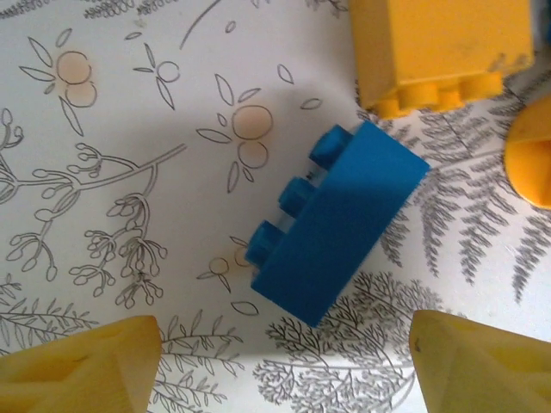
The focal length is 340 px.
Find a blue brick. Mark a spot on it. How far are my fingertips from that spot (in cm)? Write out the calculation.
Where the fingertips would meet: at (284, 329), depth ≈ 9.4 cm
Blue brick: at (306, 264), depth ≈ 8.0 cm
Forward = object depth − fingertip depth = 8.0 − 9.4 = -1.4 cm
Right of the fingertips ≈ 0.5 cm
Down from the fingertips ≈ -2.1 cm
Distance = √(forward² + right² + down²) = √((-1.4)² + 0.5² + (-2.1)²) = 2.6 cm
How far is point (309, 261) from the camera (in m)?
0.079
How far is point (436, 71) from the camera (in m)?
0.075
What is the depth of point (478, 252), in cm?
11.2
